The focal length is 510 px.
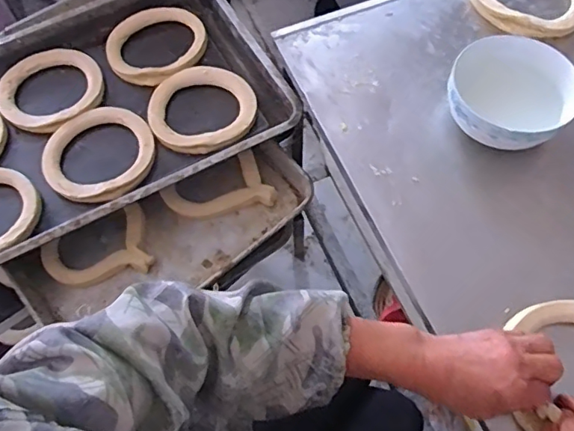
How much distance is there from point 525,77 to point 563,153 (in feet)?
0.363

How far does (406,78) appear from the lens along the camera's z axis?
2.397ft

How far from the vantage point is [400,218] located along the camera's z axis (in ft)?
2.090

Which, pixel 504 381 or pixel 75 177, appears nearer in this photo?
pixel 504 381

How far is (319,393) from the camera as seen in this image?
18.34 inches

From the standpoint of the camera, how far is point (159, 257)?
2.514ft

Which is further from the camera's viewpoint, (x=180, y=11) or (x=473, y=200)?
(x=180, y=11)

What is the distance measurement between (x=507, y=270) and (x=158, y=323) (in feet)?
1.342

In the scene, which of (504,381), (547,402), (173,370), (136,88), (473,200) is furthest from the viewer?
(136,88)

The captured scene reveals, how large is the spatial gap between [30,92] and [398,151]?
2.081ft

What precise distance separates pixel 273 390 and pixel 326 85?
0.434m

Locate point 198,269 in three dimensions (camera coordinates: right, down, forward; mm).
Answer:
(-131, 80, 755)

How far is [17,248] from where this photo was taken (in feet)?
2.141

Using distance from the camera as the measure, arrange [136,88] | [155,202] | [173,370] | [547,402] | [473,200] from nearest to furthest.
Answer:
[173,370] < [547,402] < [473,200] < [155,202] < [136,88]

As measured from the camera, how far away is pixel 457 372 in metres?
0.480

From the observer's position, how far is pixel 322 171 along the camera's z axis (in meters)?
1.075

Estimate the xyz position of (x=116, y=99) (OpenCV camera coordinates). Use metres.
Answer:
(-0.290, -0.196, 0.848)

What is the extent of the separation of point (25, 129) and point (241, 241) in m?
0.406

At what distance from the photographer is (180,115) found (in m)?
0.827

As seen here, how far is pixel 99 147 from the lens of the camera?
0.799m

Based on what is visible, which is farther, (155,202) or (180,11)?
(180,11)

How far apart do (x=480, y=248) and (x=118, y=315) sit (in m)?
0.422

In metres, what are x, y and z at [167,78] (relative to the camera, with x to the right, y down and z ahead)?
(-0.197, -0.225, 0.822)
